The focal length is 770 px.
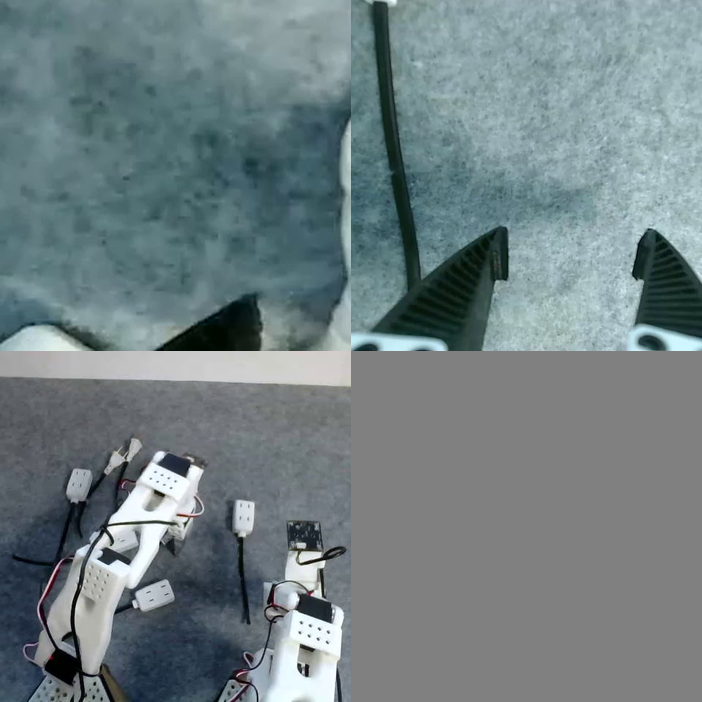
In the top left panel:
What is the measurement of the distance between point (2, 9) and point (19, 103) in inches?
0.56

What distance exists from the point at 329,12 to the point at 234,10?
0.043 feet

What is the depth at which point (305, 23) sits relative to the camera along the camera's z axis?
105 millimetres

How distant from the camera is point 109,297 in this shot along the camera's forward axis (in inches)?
5.47

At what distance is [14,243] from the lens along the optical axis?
0.442 ft

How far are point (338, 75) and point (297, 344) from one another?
0.056 meters

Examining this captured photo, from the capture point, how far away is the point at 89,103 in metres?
0.118

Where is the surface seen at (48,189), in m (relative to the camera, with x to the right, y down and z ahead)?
(-0.020, 0.002, 0.127)

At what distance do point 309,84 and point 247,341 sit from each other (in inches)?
1.64

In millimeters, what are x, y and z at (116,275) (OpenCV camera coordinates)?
(-10, 17, 136)

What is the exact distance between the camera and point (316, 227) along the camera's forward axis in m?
0.125

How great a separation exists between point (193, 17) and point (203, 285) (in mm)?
49

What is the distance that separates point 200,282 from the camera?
13.5cm

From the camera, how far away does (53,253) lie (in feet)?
0.443

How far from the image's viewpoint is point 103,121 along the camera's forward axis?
119mm

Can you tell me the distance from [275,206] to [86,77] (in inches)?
1.40

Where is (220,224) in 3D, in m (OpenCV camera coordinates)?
(0.007, 0.008, 0.127)

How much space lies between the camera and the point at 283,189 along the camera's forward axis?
0.122 metres
